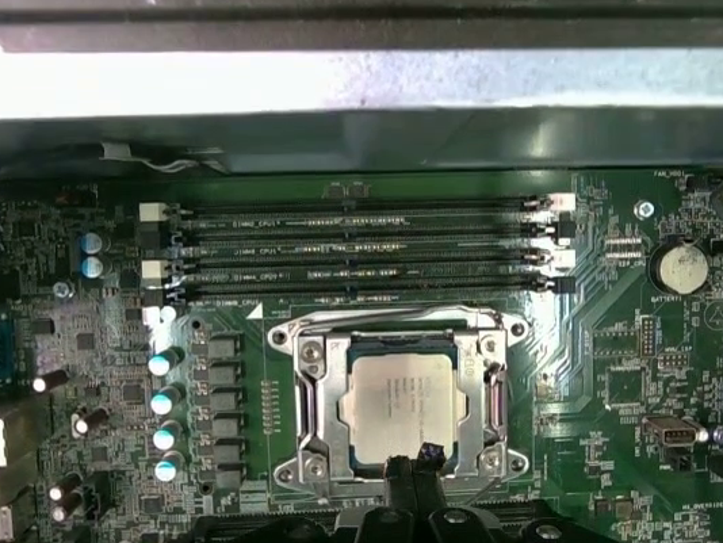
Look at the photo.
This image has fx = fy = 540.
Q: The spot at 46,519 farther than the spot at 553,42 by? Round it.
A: 6 inches.
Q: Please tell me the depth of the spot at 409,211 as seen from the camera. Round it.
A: 8 inches.
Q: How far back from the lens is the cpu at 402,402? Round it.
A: 8 inches.
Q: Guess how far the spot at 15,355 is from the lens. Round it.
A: 8 inches.
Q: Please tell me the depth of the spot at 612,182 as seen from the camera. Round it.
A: 8 inches.
